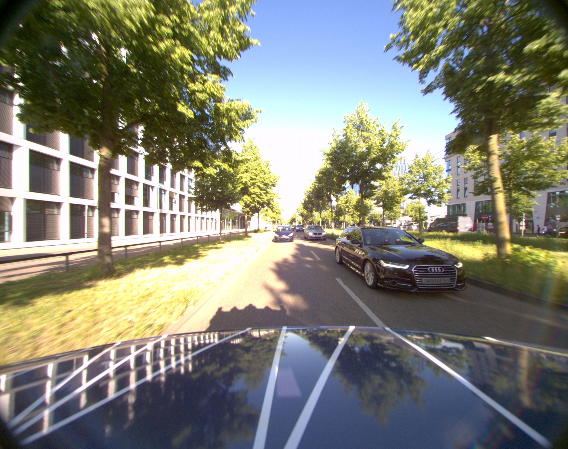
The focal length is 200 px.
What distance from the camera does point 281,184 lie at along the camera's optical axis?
1059 inches

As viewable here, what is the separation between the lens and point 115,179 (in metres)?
20.5

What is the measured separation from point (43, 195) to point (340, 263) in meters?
20.7

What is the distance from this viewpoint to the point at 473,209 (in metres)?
44.9

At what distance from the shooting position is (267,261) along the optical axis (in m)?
9.03

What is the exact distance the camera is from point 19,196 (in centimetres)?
1293

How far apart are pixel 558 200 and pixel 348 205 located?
69.5 meters

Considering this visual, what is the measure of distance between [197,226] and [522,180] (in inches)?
1716

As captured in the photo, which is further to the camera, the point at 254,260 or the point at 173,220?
the point at 173,220

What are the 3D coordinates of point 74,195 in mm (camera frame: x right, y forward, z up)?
(-17467, 16564, 2555)

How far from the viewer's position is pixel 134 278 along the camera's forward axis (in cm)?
605

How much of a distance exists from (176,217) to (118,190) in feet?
36.6

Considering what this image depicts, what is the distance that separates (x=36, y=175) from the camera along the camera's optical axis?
1400 centimetres

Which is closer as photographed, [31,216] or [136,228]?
[31,216]

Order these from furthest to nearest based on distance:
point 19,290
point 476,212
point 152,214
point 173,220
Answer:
point 476,212 > point 173,220 > point 152,214 > point 19,290

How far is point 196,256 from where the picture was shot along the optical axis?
392 inches

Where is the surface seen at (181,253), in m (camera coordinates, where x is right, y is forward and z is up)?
(-5.63, 10.79, -1.46)

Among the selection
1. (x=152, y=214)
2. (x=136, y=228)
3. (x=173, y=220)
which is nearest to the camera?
(x=136, y=228)

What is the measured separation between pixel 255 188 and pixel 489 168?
20.4 m

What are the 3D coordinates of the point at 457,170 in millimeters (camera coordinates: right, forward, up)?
(42610, 49236, 13813)

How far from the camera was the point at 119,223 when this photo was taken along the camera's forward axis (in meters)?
20.9

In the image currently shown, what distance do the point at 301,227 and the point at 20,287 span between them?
3805cm

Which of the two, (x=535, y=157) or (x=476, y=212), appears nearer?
(x=535, y=157)
